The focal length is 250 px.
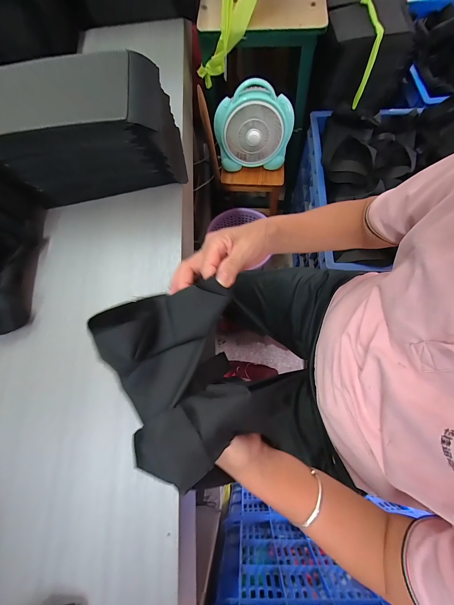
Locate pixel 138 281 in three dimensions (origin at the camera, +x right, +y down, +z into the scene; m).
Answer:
(-0.159, -0.038, 0.449)

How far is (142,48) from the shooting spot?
2.081 ft

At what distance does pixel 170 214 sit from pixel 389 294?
1.326 feet

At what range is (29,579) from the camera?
12.95 inches

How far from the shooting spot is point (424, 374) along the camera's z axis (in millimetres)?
243

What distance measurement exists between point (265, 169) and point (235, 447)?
86.5 centimetres

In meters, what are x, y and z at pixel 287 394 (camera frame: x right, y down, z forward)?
(0.119, 0.180, 0.489)

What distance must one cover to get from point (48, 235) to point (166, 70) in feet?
1.863

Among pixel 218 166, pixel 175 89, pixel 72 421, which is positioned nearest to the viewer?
pixel 72 421

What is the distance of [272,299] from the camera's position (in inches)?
23.08

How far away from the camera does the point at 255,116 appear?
0.722 m

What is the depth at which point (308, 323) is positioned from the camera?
0.513 meters

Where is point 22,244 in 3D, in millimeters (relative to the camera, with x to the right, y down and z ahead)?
(-364, -103, 448)

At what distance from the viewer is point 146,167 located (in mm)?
437

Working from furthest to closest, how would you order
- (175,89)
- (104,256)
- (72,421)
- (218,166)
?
(218,166)
(175,89)
(104,256)
(72,421)

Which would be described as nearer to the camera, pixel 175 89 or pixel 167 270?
pixel 167 270

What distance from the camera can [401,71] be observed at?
32.17 inches

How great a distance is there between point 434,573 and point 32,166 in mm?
702

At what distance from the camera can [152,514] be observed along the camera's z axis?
346 millimetres

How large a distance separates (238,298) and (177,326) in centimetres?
34.0

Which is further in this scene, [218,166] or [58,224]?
[218,166]

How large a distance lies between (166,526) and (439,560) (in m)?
0.301

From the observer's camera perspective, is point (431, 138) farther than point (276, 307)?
Yes
